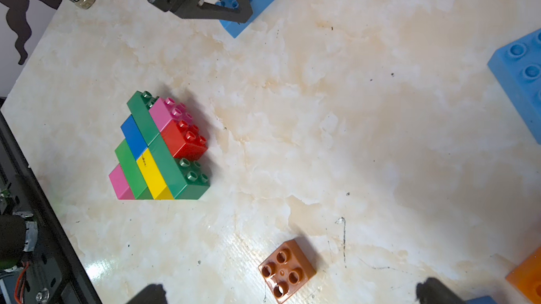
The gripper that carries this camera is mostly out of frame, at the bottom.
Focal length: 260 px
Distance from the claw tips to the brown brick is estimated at 0.12 m.
